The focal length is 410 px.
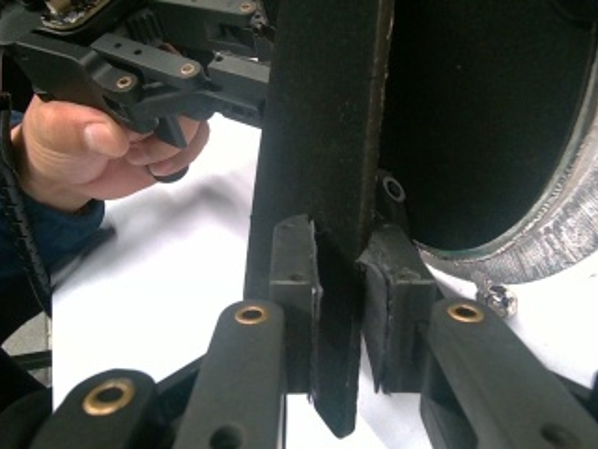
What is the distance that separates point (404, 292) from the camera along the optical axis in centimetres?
7.0

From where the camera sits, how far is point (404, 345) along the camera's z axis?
0.072 m

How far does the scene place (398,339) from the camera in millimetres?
72

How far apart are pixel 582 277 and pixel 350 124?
102mm

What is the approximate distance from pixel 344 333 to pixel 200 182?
0.719ft

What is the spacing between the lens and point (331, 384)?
9.4 centimetres

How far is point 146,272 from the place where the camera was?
0.248 metres

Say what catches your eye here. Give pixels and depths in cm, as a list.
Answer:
- black stand leg [326,141]: 9.2 cm

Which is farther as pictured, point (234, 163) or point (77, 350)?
point (234, 163)

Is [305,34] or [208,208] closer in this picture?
[305,34]

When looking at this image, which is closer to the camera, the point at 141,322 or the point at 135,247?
the point at 141,322

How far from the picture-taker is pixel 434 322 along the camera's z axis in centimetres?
6.6

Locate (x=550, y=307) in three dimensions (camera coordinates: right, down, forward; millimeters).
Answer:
(81, 27, 131)

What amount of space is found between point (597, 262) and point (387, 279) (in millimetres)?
103

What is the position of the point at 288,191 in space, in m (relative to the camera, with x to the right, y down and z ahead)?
(-0.003, -0.009, 0.109)

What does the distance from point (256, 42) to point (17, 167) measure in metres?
0.177

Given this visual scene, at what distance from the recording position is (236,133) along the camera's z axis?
31.0cm

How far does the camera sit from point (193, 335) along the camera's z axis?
19.6cm
